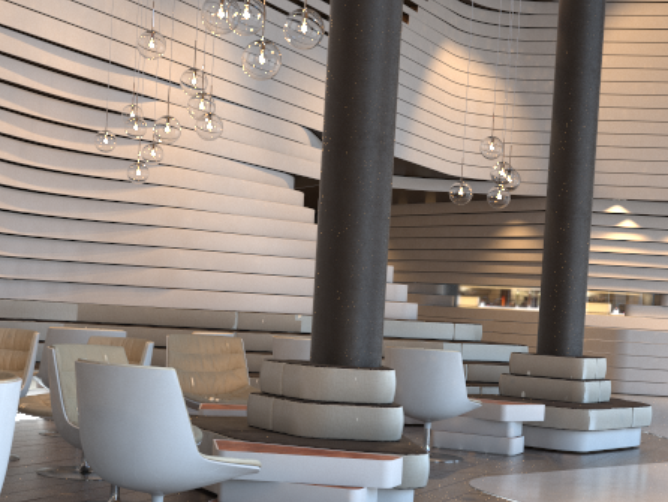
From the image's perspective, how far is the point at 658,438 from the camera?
11.8 metres

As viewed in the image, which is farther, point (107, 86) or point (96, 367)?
point (107, 86)

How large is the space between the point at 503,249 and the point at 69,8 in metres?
11.2

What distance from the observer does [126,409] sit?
4.80 metres

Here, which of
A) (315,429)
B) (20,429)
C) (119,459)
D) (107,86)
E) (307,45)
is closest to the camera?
(119,459)

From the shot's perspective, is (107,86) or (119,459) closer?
(119,459)

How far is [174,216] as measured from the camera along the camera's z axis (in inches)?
463

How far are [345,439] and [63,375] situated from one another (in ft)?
4.63

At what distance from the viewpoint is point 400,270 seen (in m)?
21.9

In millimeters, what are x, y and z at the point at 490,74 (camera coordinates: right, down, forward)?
(2183, -2454, 18793)

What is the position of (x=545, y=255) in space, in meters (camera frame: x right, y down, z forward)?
(1.73, 0.04, 10.88)

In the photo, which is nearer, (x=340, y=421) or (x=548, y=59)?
(x=340, y=421)

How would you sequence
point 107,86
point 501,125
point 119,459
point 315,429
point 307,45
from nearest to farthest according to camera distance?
1. point 119,459
2. point 307,45
3. point 315,429
4. point 107,86
5. point 501,125

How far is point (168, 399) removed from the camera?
4.79 meters

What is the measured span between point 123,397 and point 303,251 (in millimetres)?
7948

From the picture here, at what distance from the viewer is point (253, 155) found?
13.0 meters

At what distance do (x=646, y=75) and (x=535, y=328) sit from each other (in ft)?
13.0

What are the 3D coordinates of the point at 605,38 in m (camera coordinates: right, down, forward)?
(3.76, -2.92, 18.68)

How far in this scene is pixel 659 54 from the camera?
60.8 ft

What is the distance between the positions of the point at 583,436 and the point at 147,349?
4071mm

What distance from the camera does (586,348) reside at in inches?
744

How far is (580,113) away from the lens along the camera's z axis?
10805 mm

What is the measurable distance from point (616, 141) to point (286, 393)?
12.8 m
